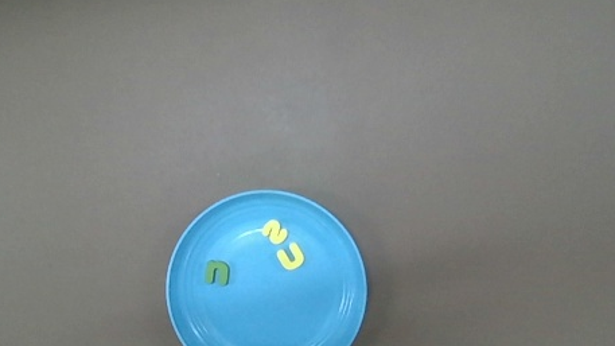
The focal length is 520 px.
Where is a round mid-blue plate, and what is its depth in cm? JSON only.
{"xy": [265, 283], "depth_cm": 53.0}
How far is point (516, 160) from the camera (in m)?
0.524
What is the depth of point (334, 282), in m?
0.525
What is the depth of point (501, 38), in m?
0.521
